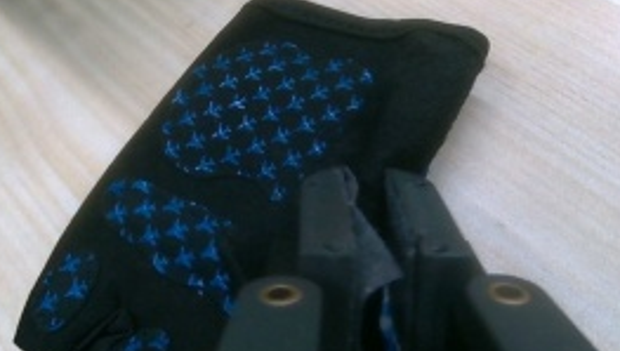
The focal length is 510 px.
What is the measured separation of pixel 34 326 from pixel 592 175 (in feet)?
0.426

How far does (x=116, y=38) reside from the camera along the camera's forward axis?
16.1 centimetres

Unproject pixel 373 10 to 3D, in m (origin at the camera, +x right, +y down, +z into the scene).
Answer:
(0.019, -0.049, 0.152)

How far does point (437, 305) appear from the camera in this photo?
7.4 centimetres

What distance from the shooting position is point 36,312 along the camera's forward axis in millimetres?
110

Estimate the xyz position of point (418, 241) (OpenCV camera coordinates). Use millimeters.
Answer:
(16, 10, 76)

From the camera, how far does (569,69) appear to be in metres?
0.133

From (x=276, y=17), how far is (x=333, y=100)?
0.032m

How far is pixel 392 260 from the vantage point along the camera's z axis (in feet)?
0.267

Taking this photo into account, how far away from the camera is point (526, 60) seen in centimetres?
13.7

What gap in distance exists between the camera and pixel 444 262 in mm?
73

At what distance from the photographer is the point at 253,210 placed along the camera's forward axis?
0.352ft

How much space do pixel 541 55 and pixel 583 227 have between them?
0.163ft

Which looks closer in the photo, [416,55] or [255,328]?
[255,328]

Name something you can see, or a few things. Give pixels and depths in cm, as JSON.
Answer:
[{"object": "black glove", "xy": [265, 130], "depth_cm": 12.2}]

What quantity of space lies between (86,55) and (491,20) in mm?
122

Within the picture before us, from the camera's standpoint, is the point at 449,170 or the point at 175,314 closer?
the point at 175,314

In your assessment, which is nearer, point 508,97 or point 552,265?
point 552,265
